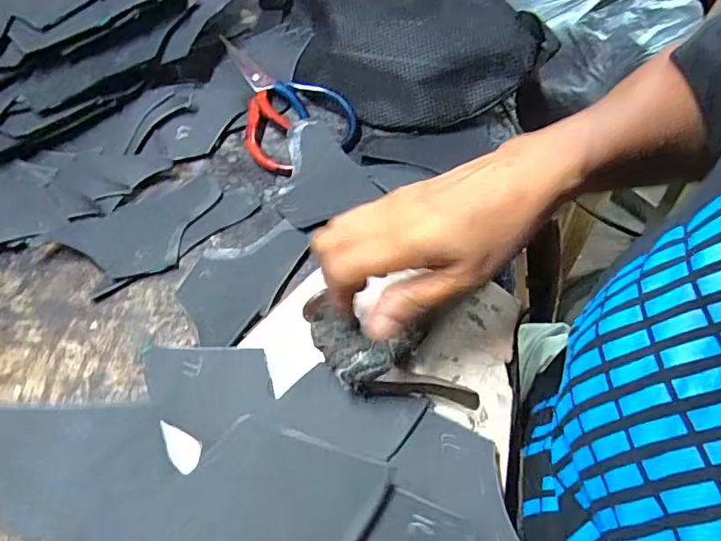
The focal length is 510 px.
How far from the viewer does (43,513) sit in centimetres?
21.3

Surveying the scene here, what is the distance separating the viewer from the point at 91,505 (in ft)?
0.72

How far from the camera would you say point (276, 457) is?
24.3 centimetres

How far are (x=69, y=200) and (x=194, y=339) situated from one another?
0.19 meters

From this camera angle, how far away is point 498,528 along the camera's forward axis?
0.883 feet

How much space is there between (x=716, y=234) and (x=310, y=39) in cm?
43.0

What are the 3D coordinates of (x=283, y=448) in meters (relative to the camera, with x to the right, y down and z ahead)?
(-0.036, 0.083, 0.246)

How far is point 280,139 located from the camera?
0.49 m

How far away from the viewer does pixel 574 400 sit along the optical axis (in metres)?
0.22

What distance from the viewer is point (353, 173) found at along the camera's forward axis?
44.2cm

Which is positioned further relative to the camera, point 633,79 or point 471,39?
point 471,39

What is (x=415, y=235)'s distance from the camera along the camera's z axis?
0.26 m

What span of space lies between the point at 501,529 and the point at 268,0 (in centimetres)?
52.0

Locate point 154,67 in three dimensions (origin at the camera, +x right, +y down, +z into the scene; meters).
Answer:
(-0.186, -0.185, 0.457)

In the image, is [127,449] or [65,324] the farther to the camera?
[65,324]

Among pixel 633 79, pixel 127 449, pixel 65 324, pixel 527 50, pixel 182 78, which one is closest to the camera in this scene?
pixel 127 449

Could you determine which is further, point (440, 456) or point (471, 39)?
point (471, 39)

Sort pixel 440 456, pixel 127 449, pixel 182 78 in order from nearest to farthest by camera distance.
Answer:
pixel 127 449
pixel 440 456
pixel 182 78

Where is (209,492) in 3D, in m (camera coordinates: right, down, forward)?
(-0.067, 0.098, 0.233)

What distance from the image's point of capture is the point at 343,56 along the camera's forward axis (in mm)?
484

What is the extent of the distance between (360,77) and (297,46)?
0.285ft

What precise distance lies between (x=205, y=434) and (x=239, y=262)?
0.476 ft

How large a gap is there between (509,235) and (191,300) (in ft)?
0.82
